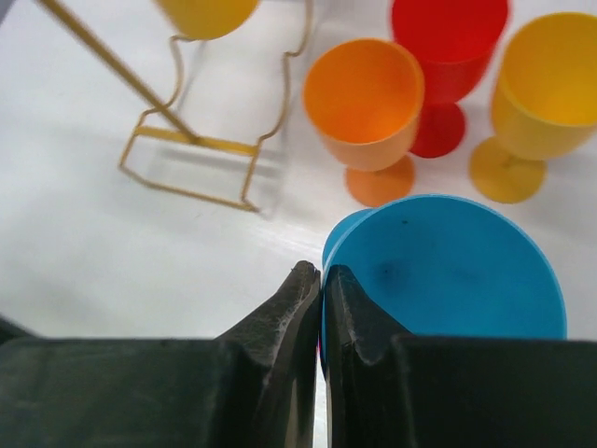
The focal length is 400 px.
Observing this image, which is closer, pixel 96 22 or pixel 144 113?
pixel 144 113

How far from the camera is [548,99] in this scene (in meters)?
0.305

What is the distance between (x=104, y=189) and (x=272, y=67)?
257mm

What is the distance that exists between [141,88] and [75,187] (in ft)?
0.811

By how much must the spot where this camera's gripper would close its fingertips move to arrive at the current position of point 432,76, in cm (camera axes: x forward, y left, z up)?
(12.6, -8.5, 12.2)

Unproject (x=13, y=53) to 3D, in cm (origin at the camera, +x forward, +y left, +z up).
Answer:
(62.3, 42.1, 25.2)

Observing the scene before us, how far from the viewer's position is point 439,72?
26.8cm

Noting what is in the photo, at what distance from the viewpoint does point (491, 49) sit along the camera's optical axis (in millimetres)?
254

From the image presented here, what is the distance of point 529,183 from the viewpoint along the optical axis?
378mm

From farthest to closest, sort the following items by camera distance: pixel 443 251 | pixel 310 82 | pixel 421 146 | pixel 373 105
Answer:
pixel 421 146
pixel 373 105
pixel 310 82
pixel 443 251

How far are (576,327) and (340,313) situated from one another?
353 mm

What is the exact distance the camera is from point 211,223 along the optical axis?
18.32 inches

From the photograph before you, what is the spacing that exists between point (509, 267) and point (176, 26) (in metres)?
0.282

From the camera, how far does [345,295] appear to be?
0.347ft

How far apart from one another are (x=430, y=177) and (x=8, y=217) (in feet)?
1.742

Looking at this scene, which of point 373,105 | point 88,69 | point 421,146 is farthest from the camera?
point 88,69

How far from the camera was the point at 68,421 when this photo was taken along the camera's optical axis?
0.104 ft

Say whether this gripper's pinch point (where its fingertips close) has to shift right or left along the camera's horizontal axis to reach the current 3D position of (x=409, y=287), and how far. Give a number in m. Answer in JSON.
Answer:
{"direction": "right", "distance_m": 0.042}

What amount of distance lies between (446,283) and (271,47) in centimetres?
42.6

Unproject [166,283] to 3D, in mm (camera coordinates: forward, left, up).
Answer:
(462, 146, -66)

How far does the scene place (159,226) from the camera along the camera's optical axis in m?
0.483

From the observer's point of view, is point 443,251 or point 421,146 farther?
point 421,146

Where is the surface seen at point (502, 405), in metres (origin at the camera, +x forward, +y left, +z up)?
(0.030, -0.016, -0.014)

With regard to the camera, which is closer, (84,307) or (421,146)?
(421,146)

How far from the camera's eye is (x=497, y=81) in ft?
0.831

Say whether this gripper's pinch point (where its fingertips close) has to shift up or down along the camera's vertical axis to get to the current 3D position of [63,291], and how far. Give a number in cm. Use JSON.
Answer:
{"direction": "down", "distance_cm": 6.2}

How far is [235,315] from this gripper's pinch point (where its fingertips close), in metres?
0.302
